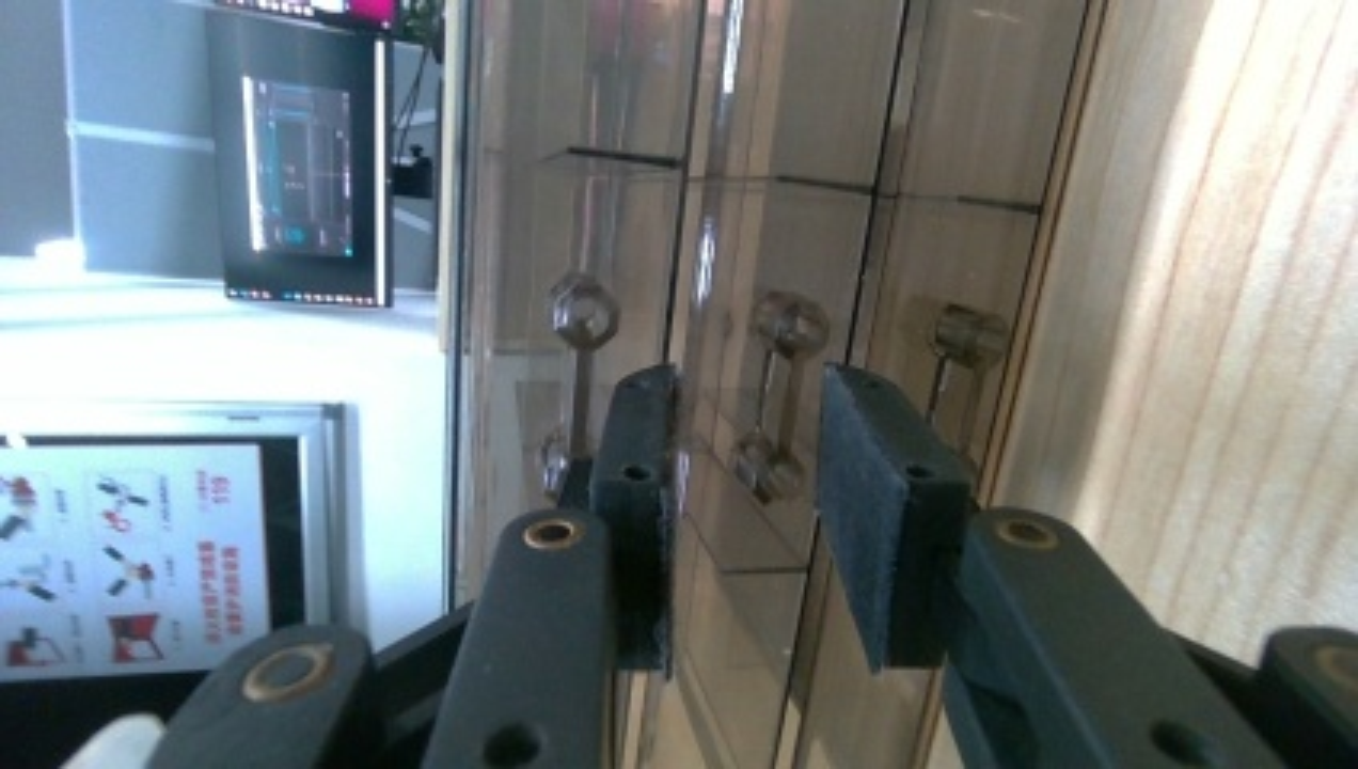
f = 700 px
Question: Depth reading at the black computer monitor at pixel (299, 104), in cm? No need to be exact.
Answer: 174

